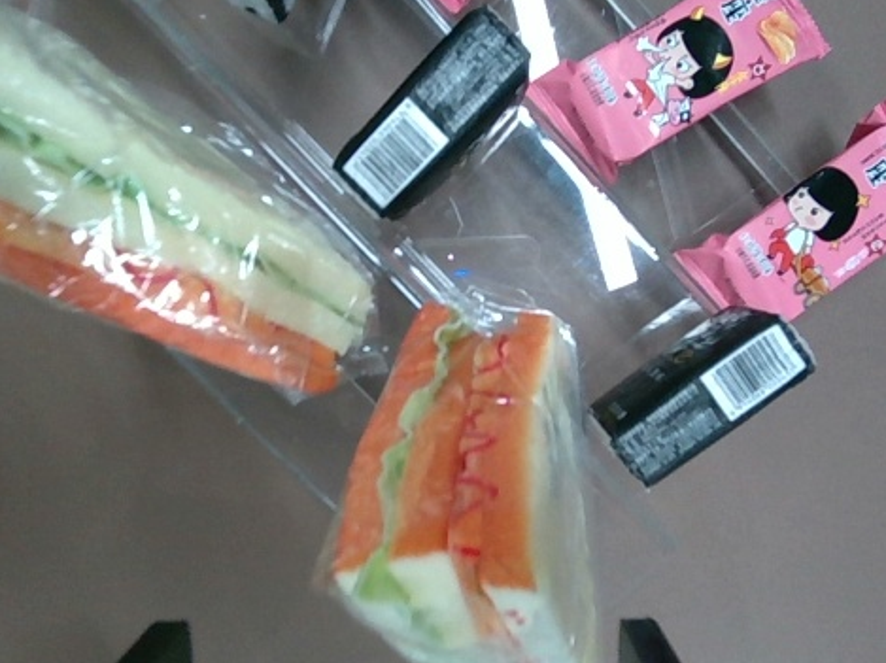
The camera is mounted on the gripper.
Query: How far sideways must you move the gripper to be aligned with the sandwich? Use mm. A rough figure will do. Positive means right.
Result: 10
Query: How far sideways must you move the gripper to be aligned with the pink packs? Use mm. A rough figure will do. Count right as positive.
Result: 113
Query: If the hand keeps moving straight where it points, how far until the fingertips are level with the pink packs? Use mm. A rough figure will do.
Result: 176
Query: In the image, to point at the sandwich, up or down for the end effector?
Result: up
Query: Give the vertical distance between the gripper's pointing direction and the pink packs in the hand-mounted camera view. Use mm. A rough figure will do. Positive means up.
Result: 165
